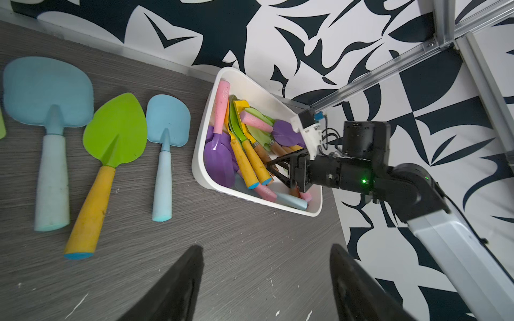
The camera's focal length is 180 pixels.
Operator: gripper has to go right for the storage box @ 201,155?
Robot: No.
Operator: Figure out the distance from the fingertips to the yellow handle @ 92,217. No need to be exact.
Robot: 9 inches.
Operator: Suppose you drive the end effector forward by 10 inches. Would you still come up short of the storage box @ 201,155?
Robot: No.
